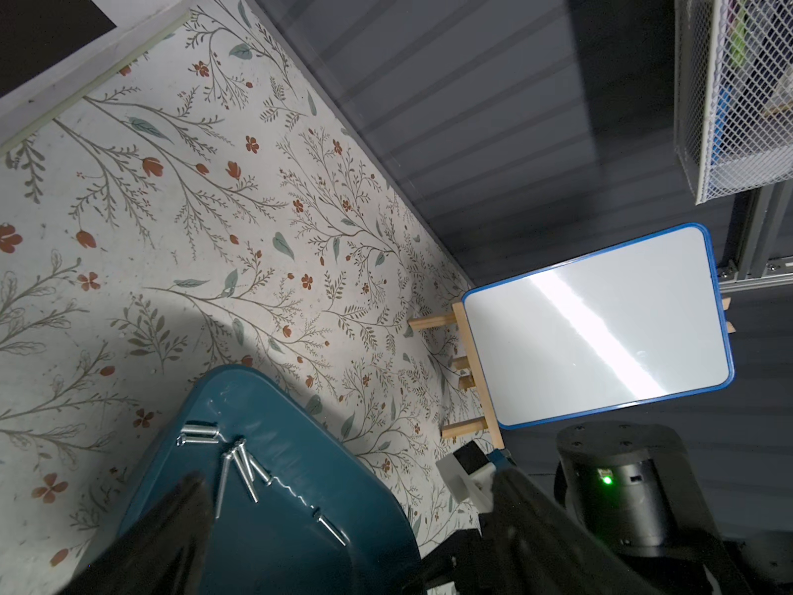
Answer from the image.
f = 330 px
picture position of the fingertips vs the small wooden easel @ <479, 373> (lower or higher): lower
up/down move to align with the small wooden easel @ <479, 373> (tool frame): down: 215 millimetres
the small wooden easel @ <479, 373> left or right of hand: right
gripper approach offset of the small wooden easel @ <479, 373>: 313 millimetres
